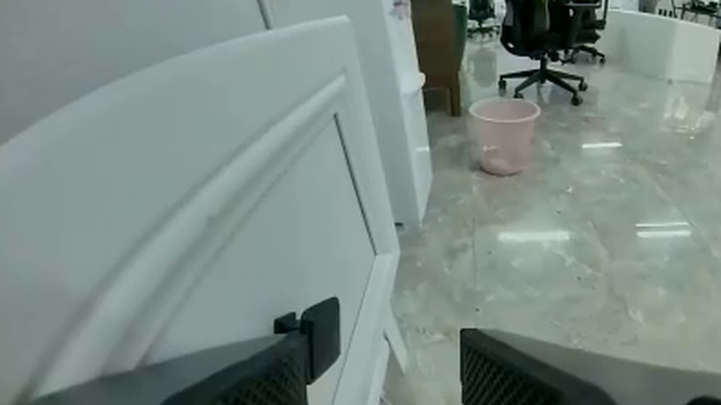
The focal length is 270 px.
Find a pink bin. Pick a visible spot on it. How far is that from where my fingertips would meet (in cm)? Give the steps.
Where the fingertips would meet: at (405, 326), depth ~ 11.0 cm
Pink bin: at (502, 123), depth ~ 92.8 cm
Ahead = object depth - fingertip depth = 92.8 - 11.0 = 81.8 cm
Right of the fingertips ~ 40.9 cm
Down from the fingertips ~ -33.3 cm
Straight-line distance = sqrt(ahead**2 + right**2 + down**2) = sqrt(81.8**2 + 40.9**2 + (-33.3)**2) = 97.3 cm
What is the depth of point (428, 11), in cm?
130.0
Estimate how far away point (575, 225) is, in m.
0.802
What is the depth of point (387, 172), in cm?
82.6
